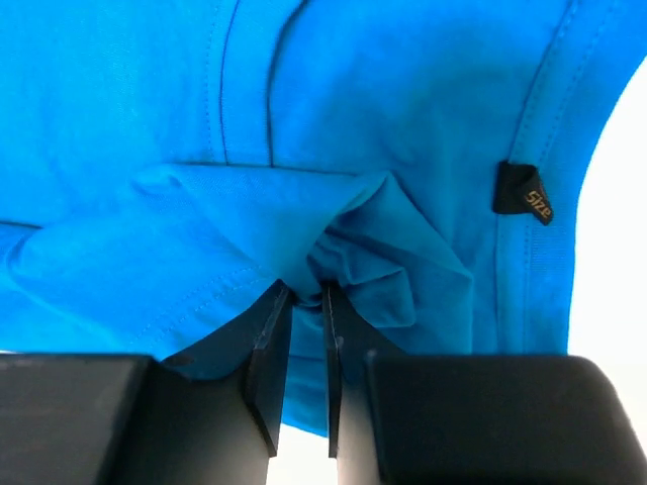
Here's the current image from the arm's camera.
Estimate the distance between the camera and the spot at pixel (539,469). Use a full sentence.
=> The distance between the lens and the spot at pixel (539,469) is 2.9 cm.
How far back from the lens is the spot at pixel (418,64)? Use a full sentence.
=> In camera coordinates, the spot at pixel (418,64) has a depth of 10.8 cm.
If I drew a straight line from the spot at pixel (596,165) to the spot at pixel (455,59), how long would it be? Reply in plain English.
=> Straight-line distance, the spot at pixel (596,165) to the spot at pixel (455,59): 5.6 cm.
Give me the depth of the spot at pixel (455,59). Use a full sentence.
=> From the lens, the spot at pixel (455,59) is about 10.6 cm away.
